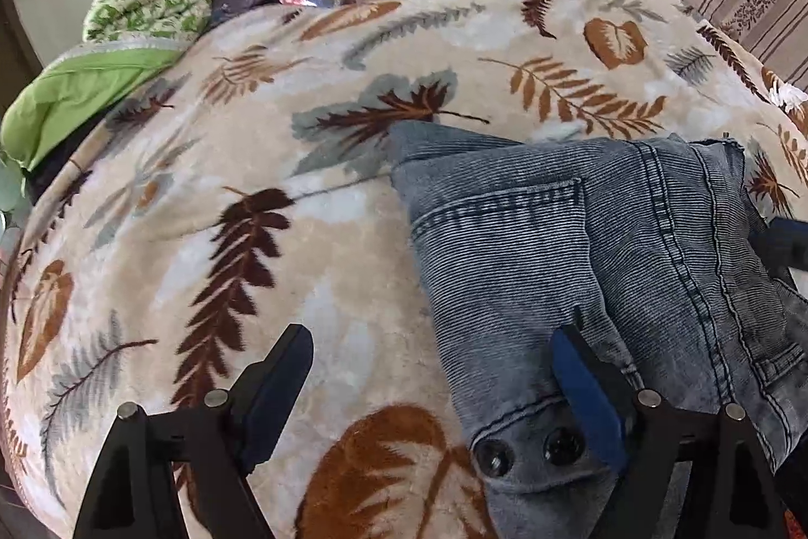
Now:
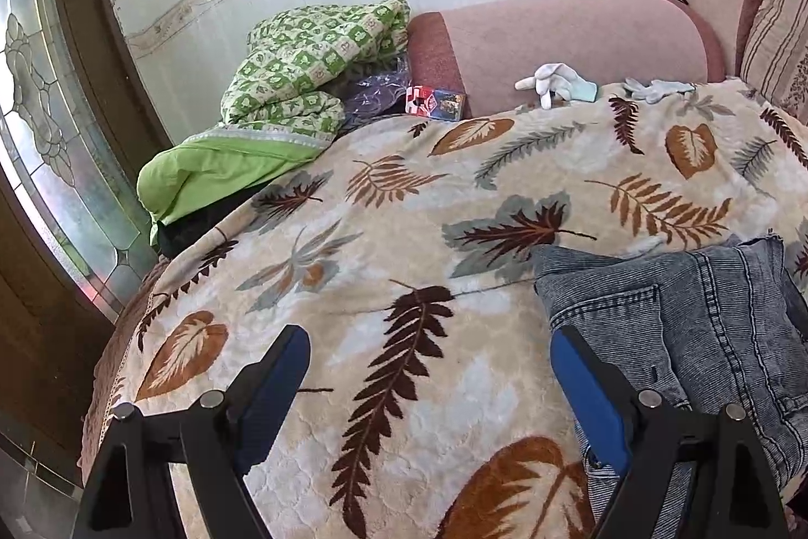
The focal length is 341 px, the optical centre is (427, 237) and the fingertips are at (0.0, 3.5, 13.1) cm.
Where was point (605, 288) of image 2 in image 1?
[495, 180]
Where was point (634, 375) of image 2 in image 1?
[547, 319]
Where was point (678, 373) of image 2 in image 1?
[616, 319]
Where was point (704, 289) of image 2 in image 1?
[651, 192]
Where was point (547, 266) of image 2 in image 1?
[409, 150]
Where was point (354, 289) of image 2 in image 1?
[182, 205]
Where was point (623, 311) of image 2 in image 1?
[526, 217]
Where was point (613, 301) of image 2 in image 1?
[509, 200]
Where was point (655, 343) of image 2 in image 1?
[578, 268]
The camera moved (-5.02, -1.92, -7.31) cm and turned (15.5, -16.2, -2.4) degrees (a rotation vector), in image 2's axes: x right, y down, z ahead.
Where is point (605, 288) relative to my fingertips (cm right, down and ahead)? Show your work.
In image 1: (495, 180)
Lens distortion: too large to triangulate
Estimated depth ≈ 20.3 cm
Right of the camera ≈ 11.8 cm
Down from the camera ≈ 3.5 cm
From the fingertips = (right, down, depth) - fingertips = (11.8, 3.5, 20.3) - (0.0, 3.5, 13.1) = (11.8, 0.0, 7.2) cm
Would the fingertips close on that exact spot? no
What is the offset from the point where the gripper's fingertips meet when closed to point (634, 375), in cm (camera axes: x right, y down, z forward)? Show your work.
In image 1: (547, 319)
Lens distortion: too large to triangulate
Estimated depth ≈ 16.7 cm
Right of the camera ≈ 12.6 cm
Down from the camera ≈ 8.4 cm
From the fingertips = (right, down, depth) - fingertips = (12.6, 8.4, 16.7) - (0.0, 3.5, 13.1) = (12.6, 4.9, 3.6) cm
Would the fingertips close on that exact spot? no
